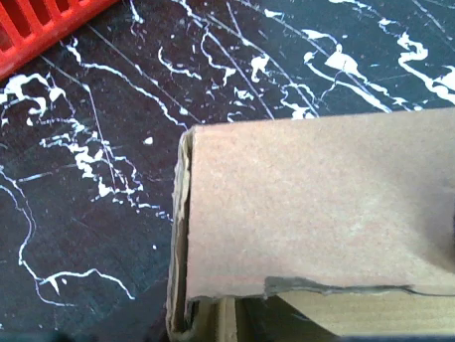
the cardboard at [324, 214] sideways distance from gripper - 2.4 cm right.
